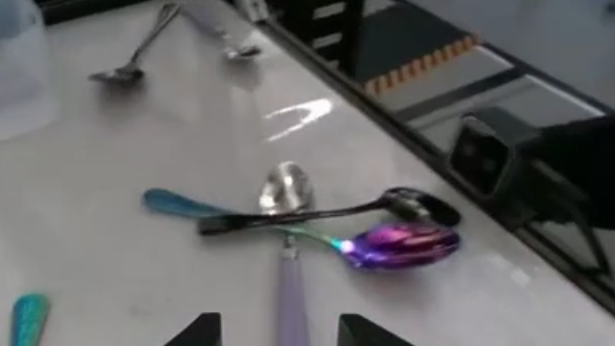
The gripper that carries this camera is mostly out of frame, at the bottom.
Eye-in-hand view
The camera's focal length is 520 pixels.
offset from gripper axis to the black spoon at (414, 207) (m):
0.11 to the right, 0.04 down
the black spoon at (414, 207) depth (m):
0.36
